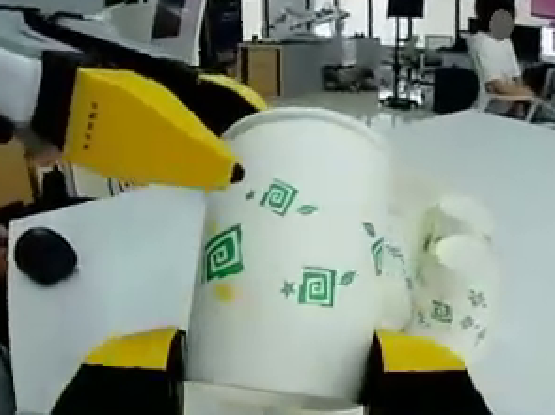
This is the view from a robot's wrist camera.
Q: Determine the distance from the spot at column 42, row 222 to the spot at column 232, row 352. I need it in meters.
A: I get 0.511 meters.
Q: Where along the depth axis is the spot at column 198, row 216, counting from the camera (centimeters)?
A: Roughly 51.5 centimeters.
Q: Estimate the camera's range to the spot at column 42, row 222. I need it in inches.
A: Close to 19.3 inches.
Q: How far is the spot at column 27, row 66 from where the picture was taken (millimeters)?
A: Maybe 96 millimeters.
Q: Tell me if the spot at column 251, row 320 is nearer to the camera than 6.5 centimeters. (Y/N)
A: N.
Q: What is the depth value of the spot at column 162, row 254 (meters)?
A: Roughly 0.430 meters.
